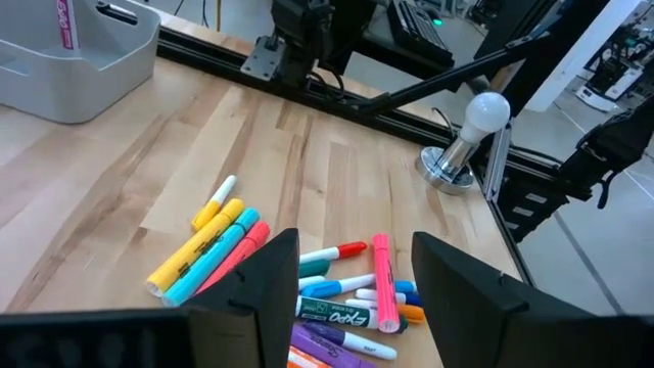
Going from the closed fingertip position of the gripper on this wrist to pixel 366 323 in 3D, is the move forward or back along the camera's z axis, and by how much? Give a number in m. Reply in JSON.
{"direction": "forward", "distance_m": 0.183}

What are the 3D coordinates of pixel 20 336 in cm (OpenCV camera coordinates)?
(-3.4, 1.6, 3.6)

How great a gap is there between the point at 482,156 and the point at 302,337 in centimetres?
47.5

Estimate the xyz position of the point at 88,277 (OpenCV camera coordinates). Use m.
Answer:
(-0.187, 0.070, 0.253)

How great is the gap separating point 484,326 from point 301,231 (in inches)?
11.88

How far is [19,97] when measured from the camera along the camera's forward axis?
13.09 inches

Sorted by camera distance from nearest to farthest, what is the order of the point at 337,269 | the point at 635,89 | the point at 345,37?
the point at 337,269 < the point at 345,37 < the point at 635,89

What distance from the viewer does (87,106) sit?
0.356 meters

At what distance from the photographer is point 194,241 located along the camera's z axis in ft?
0.951

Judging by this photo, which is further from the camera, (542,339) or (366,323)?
(366,323)

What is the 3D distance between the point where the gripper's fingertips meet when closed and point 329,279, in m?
0.230

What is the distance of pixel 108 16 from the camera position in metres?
0.457

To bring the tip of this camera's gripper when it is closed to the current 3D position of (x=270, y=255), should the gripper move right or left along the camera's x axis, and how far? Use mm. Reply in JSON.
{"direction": "left", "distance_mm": 25}

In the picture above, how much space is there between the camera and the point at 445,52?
794 millimetres

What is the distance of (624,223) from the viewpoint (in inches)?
103.75

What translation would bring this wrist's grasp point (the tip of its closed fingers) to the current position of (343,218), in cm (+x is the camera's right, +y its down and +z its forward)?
(0.7, 1.8, 29.0)

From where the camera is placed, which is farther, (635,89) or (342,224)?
(635,89)

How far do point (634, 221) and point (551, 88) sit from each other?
64.65 inches

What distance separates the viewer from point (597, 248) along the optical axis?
220.5 centimetres

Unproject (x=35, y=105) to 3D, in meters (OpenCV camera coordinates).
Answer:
(-0.303, -0.084, 0.337)

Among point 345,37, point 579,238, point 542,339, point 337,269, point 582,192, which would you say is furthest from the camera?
point 579,238

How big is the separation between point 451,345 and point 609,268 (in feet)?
8.863

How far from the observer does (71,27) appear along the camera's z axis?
405 mm

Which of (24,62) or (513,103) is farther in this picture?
(513,103)

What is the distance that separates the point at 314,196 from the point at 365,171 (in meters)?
0.112

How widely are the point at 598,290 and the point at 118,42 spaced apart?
2453 mm

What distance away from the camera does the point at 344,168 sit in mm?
474
